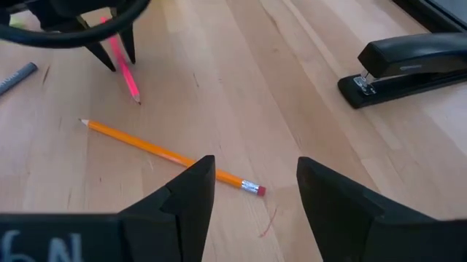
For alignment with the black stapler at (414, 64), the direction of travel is right.
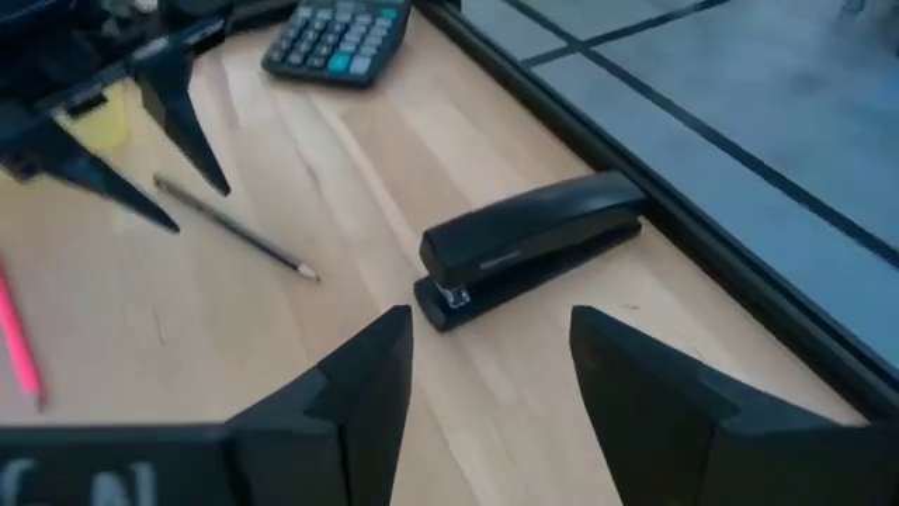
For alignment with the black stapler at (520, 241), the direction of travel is right.
